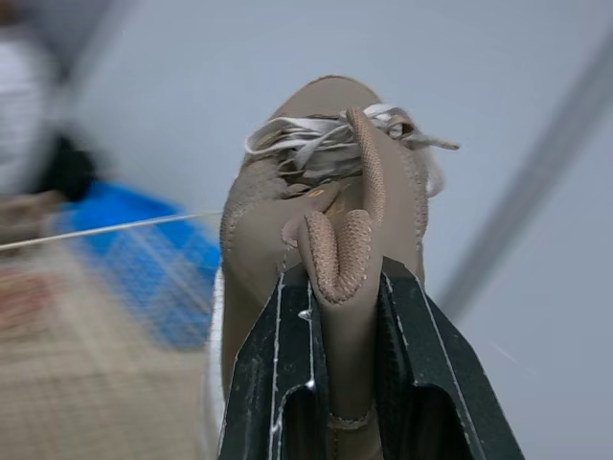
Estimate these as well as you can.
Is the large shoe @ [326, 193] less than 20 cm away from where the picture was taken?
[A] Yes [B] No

A

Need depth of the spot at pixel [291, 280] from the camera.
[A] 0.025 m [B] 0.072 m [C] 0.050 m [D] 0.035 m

B

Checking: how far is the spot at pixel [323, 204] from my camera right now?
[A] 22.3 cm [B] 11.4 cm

B

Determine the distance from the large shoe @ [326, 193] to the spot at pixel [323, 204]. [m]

0.005 m

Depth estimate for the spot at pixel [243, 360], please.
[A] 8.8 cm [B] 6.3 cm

B

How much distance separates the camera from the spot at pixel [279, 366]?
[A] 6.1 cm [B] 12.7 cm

A

